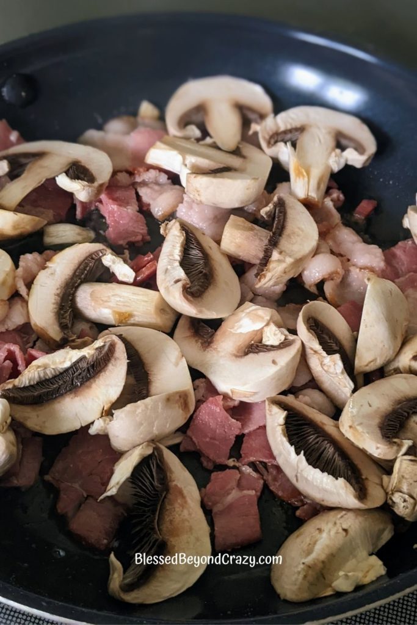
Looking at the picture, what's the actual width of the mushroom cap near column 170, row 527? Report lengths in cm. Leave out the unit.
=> 2.8
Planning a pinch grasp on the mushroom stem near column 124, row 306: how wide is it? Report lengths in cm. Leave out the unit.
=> 1.3
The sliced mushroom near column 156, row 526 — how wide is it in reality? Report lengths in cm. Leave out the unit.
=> 2.5
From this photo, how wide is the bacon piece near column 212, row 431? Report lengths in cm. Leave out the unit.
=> 2.0
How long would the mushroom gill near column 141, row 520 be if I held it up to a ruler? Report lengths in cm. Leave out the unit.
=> 4.2
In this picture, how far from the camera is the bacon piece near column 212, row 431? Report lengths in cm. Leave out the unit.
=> 26.8
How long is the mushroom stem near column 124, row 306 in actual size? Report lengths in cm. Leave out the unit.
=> 3.4
